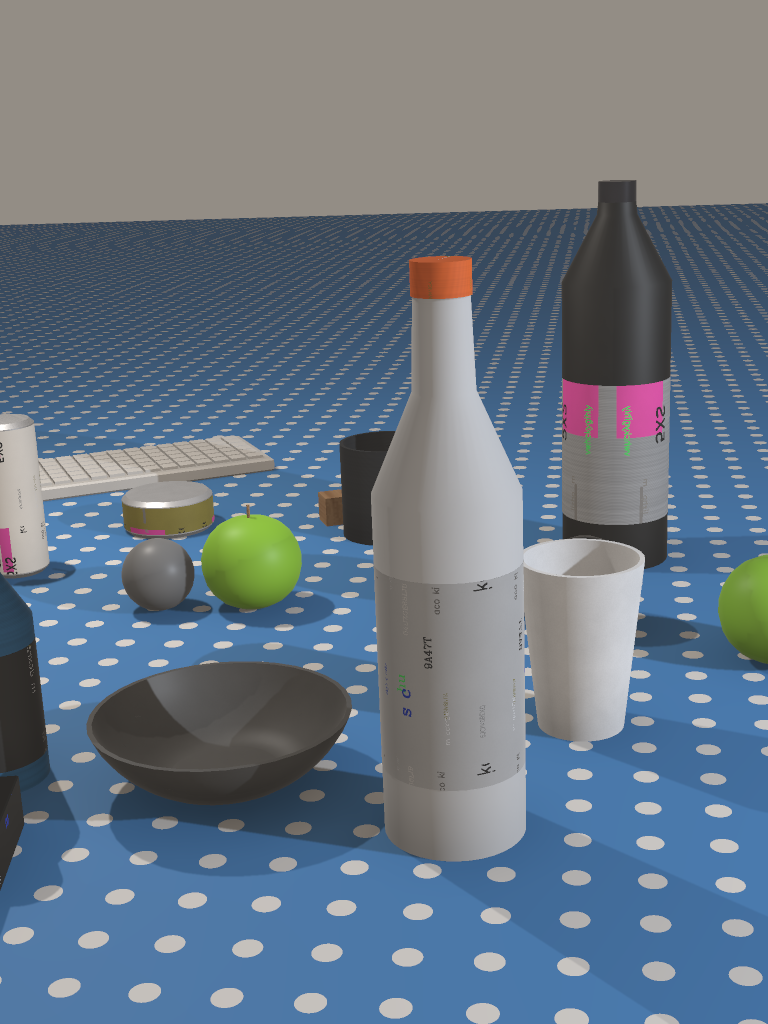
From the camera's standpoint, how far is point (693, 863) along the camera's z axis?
2.284ft

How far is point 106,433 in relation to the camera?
1722 mm

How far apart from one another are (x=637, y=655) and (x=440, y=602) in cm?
33.4

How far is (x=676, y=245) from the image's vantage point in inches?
146.46

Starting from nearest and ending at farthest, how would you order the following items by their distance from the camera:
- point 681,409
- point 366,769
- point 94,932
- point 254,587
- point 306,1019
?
1. point 306,1019
2. point 94,932
3. point 366,769
4. point 254,587
5. point 681,409

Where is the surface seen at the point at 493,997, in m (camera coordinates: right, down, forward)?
(0.047, 0.210, 0.597)

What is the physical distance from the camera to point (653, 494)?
1.126 meters

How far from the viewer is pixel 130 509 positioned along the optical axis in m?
1.275

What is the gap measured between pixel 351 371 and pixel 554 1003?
154.6 cm

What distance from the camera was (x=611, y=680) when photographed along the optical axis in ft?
2.700

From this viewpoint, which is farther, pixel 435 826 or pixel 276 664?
pixel 276 664

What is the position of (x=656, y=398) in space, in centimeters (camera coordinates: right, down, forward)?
(21.8, -9.1, 110.5)

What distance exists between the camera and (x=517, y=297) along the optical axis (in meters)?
2.817

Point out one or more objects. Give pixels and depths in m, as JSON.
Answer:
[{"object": "ball", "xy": [158, 574], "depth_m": 1.057}, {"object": "bowl", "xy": [220, 729], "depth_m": 0.851}]

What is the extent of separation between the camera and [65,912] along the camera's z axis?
0.675 meters

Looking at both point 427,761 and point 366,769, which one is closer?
point 427,761

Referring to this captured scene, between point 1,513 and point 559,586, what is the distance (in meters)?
0.556

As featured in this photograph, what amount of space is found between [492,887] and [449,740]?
7.5 cm
